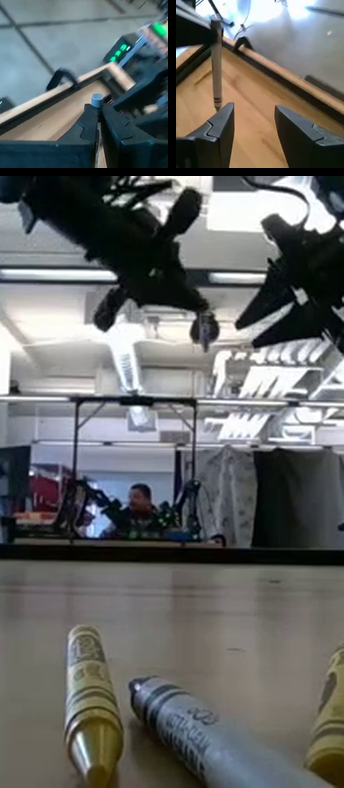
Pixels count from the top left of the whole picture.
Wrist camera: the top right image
Input: how far left or right do the fingers have to go to be in line with the grey crayon at x=216, y=65
Output: 0.034m left or so.
Input: How far must the jaws travel forward to reach the level of the grey crayon at x=216, y=65?
Output: Roughly 0.031m ahead of the tips.
Input: The grey crayon at x=216, y=65: how far above or below the gripper axis, as the wrist camera sees it?
Output: 0.025m up in the tool frame.
